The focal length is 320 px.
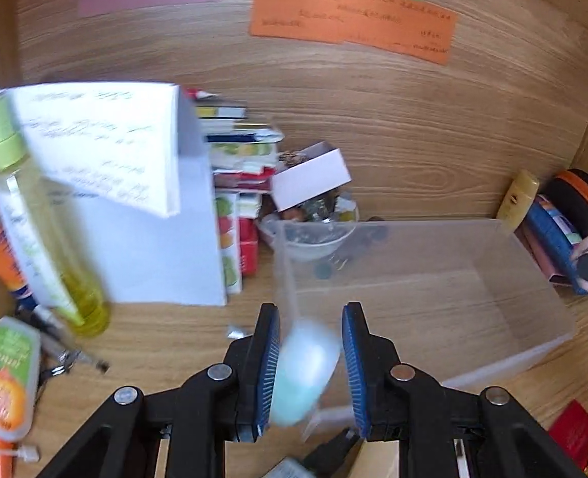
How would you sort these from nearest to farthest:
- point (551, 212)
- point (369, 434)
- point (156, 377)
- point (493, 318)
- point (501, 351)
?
point (369, 434)
point (156, 377)
point (501, 351)
point (493, 318)
point (551, 212)

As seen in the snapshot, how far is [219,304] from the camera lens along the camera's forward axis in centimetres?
28.8

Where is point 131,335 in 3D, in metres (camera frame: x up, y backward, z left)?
(-0.088, -0.250, 0.150)

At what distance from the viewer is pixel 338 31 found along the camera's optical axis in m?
0.251

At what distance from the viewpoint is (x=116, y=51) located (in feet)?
0.757

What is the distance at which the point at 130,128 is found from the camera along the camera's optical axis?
126 mm

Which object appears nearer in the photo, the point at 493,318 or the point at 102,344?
the point at 102,344

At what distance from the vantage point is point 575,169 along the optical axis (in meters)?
0.333

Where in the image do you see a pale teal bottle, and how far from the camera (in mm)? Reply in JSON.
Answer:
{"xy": [304, 379], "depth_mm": 106}

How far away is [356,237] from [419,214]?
17.8 cm

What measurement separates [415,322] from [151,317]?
0.255 meters

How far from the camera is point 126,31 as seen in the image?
0.219 m

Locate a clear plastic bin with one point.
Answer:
(491, 338)

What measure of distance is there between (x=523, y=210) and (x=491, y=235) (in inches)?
4.49

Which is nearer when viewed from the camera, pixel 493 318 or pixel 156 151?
pixel 156 151

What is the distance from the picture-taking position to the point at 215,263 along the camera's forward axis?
0.832ft

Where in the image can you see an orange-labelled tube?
[8, 379]

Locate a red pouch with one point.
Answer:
(575, 430)

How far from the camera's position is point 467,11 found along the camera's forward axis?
22.9 centimetres

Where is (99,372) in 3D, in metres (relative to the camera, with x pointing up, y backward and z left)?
(-0.116, -0.217, 0.171)

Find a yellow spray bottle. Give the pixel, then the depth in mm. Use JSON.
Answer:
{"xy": [41, 231], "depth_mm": 168}

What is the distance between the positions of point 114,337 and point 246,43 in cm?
29.8
